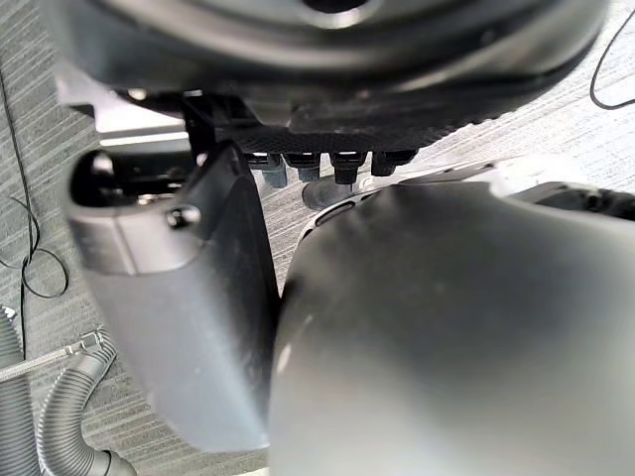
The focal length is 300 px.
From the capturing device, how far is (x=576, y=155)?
23.37 inches

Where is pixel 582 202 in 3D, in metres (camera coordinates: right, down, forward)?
(0.064, -0.010, 0.072)

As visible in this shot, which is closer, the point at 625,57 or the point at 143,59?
the point at 143,59

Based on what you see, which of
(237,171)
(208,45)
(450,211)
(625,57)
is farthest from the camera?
(625,57)

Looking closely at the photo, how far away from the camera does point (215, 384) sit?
5.6 cm

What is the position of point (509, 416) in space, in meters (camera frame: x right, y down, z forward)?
(0.027, 0.025, 0.042)

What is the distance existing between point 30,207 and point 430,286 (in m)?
1.041

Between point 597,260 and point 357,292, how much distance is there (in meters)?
0.045

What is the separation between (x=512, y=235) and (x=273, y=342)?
0.058 metres

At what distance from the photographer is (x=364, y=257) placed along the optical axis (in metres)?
0.079

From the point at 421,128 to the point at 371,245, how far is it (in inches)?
1.28

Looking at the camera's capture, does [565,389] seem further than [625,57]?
No

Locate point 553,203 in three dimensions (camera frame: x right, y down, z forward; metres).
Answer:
(0.057, -0.010, 0.073)

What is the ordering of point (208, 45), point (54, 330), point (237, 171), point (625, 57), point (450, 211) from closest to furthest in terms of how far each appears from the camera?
point (208, 45) < point (237, 171) < point (450, 211) < point (625, 57) < point (54, 330)

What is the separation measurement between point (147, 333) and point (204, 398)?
18mm

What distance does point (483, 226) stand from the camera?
7.0 cm

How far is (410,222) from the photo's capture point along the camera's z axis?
0.083m

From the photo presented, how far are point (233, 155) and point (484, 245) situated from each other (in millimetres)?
56

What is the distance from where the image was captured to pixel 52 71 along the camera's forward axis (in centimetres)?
68.3

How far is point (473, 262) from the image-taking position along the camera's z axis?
0.062 metres

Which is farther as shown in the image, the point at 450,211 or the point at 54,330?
the point at 54,330

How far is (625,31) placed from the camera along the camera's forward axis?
54.8cm

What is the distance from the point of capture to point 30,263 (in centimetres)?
77.7
